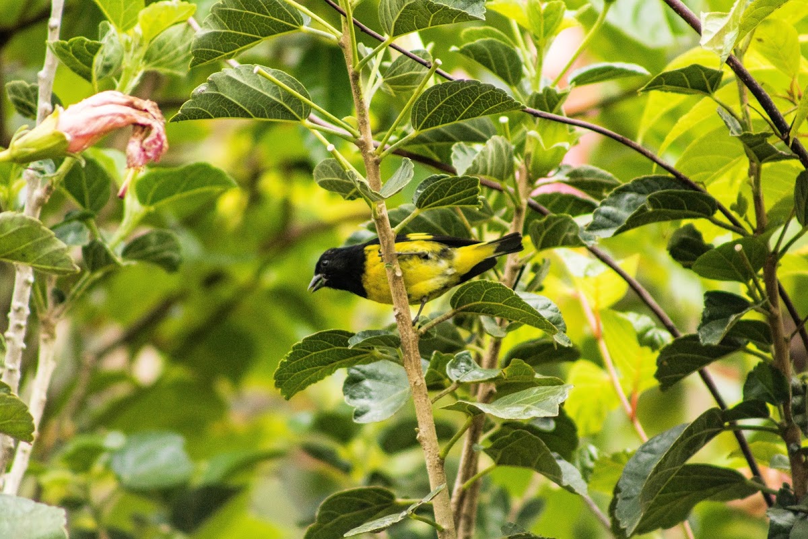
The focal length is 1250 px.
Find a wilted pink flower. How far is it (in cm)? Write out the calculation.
Location: (113, 118)
Endpoints: (59, 114), (165, 134)
Apparent size = √((165 - 59)² + (134 - 114)²) = 108 px
Real size ≈ 5.5 cm
Distance from the camera = focal length × real size / apparent size = 1250 × 5.5 / 108 = 63.7 cm
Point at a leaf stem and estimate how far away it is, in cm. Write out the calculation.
Location: (306, 100)
Endpoints: (254, 68), (358, 134)
Apparent size = √((358 - 254)² + (134 - 68)²) = 123 px
Real size ≈ 6.1 cm
Distance from the camera = focal length × real size / apparent size = 1250 × 6.1 / 123 = 62.0 cm
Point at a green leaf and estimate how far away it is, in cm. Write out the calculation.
Location: (246, 98)
Endpoints: (182, 104), (307, 96)
Apparent size = √((307 - 182)² + (104 - 96)²) = 125 px
Real size ≈ 6.2 cm
Distance from the camera = focal length × real size / apparent size = 1250 × 6.2 / 125 = 62.0 cm
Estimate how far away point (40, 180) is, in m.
0.681
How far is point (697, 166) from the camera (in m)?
0.714
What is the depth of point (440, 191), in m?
0.624
